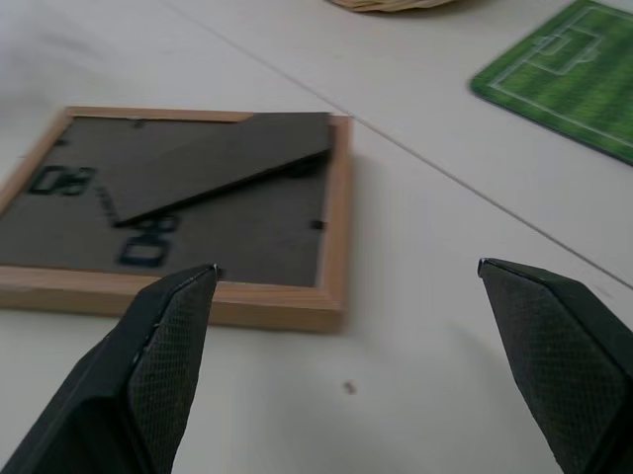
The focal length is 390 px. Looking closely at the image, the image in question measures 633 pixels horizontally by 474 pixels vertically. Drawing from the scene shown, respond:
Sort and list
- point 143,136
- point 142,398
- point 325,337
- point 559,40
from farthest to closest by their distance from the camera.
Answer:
point 559,40, point 143,136, point 325,337, point 142,398

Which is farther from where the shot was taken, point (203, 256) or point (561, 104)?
point (561, 104)

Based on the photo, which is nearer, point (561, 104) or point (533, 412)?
point (533, 412)

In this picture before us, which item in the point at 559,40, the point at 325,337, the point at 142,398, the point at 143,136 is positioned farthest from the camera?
the point at 559,40

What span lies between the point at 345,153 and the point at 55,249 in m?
0.139

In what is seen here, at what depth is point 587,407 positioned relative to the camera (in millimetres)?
63

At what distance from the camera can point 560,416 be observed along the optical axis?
7.0 centimetres

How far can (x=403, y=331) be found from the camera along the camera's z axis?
15.4 centimetres

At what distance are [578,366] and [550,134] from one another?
0.711ft

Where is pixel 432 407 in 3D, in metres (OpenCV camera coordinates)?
(0.042, 0.060, 0.135)

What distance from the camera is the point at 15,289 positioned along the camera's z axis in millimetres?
157

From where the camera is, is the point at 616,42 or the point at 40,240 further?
the point at 616,42

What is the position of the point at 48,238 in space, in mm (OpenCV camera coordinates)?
(-115, 1, 171)

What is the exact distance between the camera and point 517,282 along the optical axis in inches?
3.38

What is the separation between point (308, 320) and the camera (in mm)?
147

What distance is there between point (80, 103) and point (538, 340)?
31.1 cm

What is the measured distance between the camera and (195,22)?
1.120 feet

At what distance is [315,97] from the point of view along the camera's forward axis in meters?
0.268

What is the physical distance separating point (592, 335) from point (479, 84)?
0.812 ft

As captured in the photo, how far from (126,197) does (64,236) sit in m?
0.031

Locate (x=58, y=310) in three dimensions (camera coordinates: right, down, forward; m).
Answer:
(-0.107, 0.032, 0.165)

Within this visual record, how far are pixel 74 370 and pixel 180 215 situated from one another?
0.120 m

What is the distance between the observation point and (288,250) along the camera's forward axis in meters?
0.160
